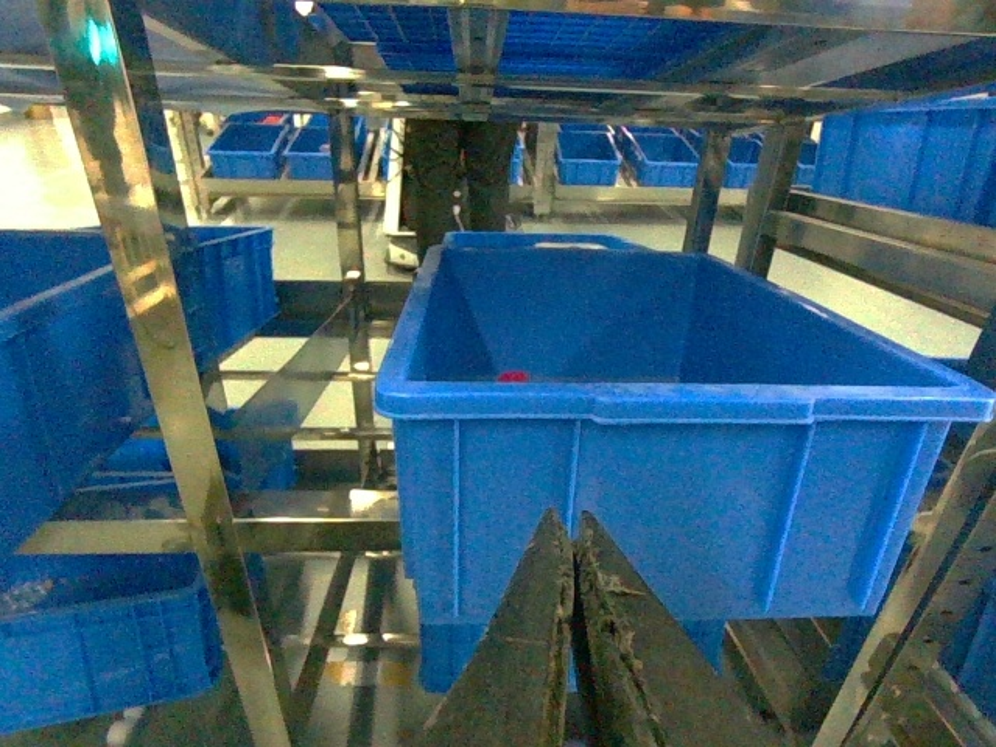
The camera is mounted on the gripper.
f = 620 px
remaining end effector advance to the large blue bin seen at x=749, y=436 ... 21.0 centimeters
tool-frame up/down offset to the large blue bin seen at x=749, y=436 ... down 12.7 centimeters
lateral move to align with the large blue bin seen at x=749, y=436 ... right 12.3 centimeters
